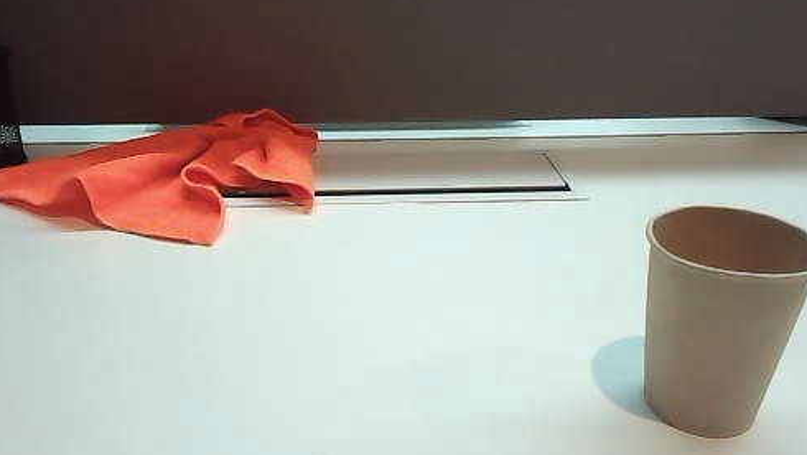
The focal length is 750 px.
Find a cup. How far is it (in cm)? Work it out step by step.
Location: (755, 256)
Opposite edges: (732, 436), (737, 210)
Size in pixels = sqrt((737 - 732)^2 + (436 - 210)^2) = 226 px
Real size ≈ 10.8 cm
Distance from the camera = focal length * real size / size in pixels = 750 * 10.8 / 226 = 35.8 cm
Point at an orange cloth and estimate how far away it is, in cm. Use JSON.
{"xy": [157, 185], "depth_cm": 58.9}
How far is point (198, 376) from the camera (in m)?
0.393
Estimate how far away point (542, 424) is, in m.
0.362
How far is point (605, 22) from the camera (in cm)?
68.5
